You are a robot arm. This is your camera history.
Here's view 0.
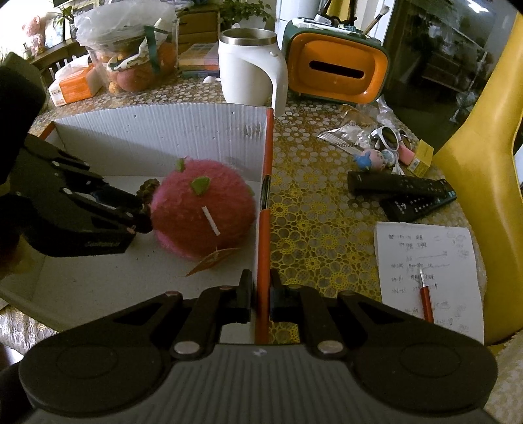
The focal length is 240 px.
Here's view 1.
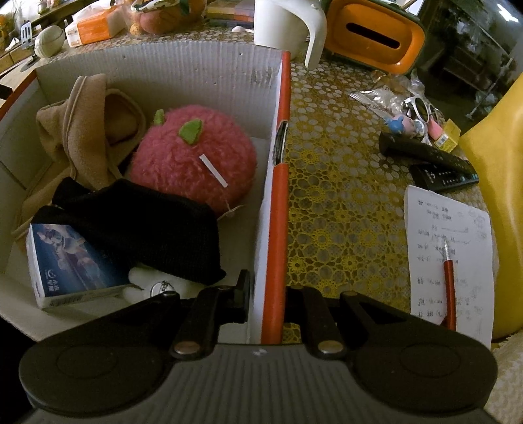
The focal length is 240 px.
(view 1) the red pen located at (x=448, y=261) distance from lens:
21.1 cm.
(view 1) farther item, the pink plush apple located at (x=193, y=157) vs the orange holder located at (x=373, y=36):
The orange holder.
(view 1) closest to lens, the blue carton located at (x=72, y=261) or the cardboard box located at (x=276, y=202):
The cardboard box.
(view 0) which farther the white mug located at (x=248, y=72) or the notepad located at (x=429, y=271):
The white mug.
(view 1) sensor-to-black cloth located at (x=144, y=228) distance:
14.3 cm.
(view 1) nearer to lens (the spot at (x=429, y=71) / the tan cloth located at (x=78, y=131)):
The tan cloth located at (x=78, y=131).
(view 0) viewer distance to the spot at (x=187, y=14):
108.3 cm.
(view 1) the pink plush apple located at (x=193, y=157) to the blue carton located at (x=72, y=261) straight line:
10.5 cm.
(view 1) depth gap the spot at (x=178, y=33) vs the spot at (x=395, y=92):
7.3 cm.
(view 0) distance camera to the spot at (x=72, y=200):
12.6 cm.
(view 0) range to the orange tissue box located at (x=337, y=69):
35.6 cm.
